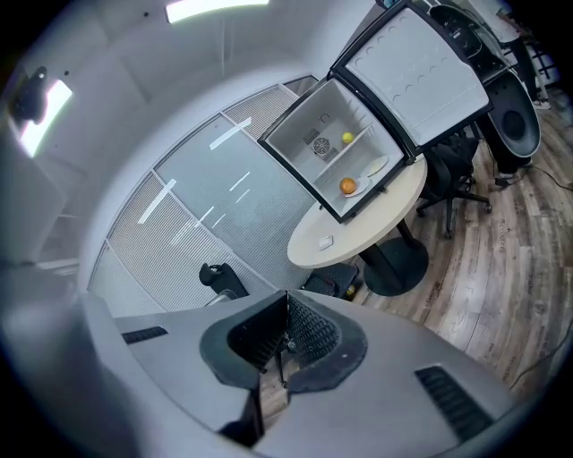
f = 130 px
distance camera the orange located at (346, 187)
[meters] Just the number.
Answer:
0.524
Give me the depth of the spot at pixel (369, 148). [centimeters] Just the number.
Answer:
54.4
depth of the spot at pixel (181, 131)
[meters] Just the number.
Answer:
1.164
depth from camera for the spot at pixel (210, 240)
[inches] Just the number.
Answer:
50.2
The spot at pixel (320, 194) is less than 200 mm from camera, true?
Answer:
No
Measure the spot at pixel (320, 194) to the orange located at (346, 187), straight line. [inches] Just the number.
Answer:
5.4
